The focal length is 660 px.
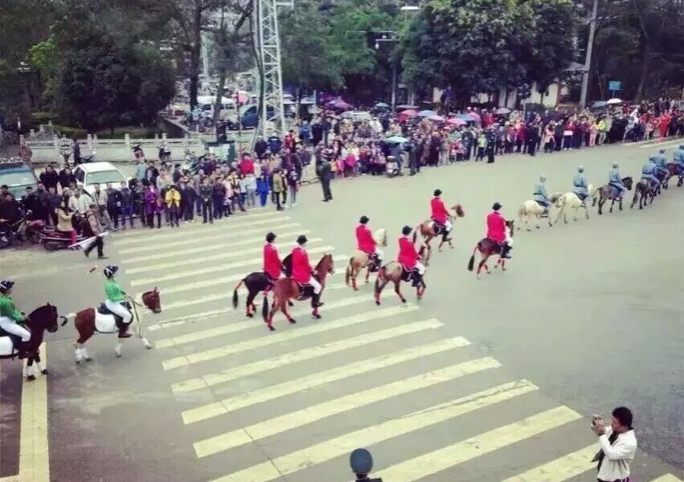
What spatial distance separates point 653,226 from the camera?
63.7ft

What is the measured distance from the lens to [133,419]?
9469mm

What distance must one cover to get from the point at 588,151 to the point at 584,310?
803 inches

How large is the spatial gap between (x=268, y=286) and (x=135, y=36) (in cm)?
2329

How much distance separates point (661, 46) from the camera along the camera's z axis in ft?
157

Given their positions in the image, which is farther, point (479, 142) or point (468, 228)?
point (479, 142)

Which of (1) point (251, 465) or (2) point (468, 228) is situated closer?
(1) point (251, 465)

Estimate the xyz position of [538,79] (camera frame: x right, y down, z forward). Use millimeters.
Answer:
(12707, -10399, 42500)

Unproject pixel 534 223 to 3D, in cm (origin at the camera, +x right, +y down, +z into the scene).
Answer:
(577, -52, 1977)

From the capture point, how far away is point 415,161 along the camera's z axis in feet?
87.1

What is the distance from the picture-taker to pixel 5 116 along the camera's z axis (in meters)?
37.0

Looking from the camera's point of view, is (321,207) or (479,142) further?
(479,142)

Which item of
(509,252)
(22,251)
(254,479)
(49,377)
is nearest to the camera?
(254,479)

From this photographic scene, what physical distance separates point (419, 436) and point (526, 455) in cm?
140

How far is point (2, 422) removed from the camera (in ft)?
31.1

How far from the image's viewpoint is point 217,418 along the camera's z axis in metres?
9.48

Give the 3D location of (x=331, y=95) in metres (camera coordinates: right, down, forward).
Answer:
(-0.83, -11.56, 52.50)

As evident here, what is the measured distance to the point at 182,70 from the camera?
37.5 meters

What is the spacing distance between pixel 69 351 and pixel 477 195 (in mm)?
15011

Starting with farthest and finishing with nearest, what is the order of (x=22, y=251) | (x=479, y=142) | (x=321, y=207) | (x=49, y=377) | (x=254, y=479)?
(x=479, y=142), (x=321, y=207), (x=22, y=251), (x=49, y=377), (x=254, y=479)

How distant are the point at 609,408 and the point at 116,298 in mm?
8005

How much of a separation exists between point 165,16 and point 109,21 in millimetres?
4170

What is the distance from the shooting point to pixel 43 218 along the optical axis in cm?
1909
